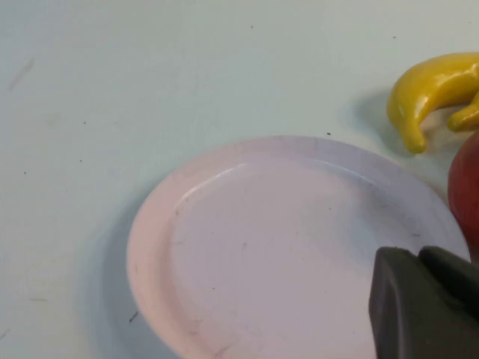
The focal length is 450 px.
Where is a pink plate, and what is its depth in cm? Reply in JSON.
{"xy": [225, 247], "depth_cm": 27.3}
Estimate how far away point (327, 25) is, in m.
0.482
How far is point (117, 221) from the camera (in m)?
0.296
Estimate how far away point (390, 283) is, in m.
0.096
